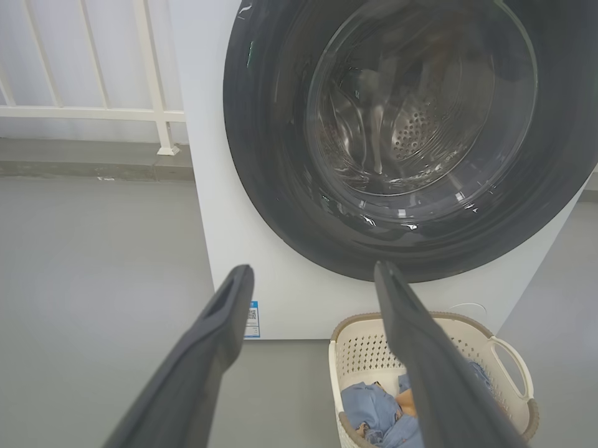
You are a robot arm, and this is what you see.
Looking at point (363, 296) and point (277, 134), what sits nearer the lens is point (277, 134).
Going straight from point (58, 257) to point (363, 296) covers seventy-seven centimetres.
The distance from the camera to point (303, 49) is thirty-three centimetres.
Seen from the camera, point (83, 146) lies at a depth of one hundred sixteen centimetres.
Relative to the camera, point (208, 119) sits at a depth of thirty-seven centimetres.
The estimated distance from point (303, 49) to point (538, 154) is thirty-two centimetres.
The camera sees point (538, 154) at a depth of thirty-seven centimetres.
